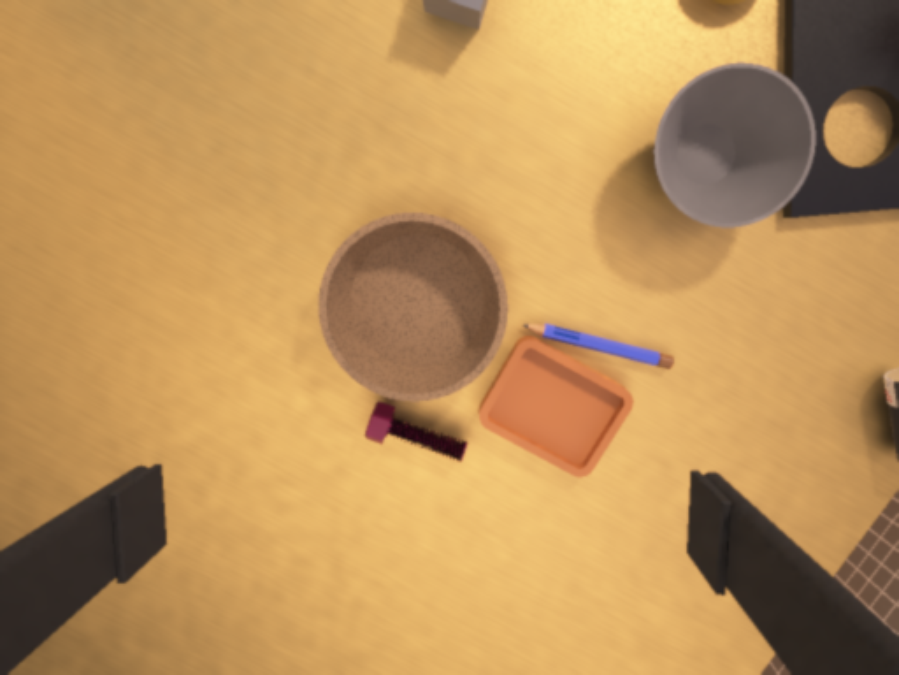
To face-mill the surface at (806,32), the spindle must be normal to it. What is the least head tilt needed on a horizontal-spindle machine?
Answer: about 90°
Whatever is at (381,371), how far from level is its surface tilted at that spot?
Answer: about 75°
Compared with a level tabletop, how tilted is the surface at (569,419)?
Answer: about 0°
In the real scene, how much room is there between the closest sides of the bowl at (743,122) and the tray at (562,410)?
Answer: about 11.5 centimeters
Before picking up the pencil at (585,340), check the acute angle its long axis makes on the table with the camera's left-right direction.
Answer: about 14°
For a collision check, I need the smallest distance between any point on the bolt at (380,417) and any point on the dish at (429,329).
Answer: about 1.8 centimeters
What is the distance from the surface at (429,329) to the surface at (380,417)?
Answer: about 6.8 centimeters
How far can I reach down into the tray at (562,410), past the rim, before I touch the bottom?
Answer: about 0.9 centimeters
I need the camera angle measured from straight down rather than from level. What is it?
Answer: about 11°
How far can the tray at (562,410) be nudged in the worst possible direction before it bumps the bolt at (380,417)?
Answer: about 1.6 centimeters
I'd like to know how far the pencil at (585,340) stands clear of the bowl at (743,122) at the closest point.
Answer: about 9.4 centimeters
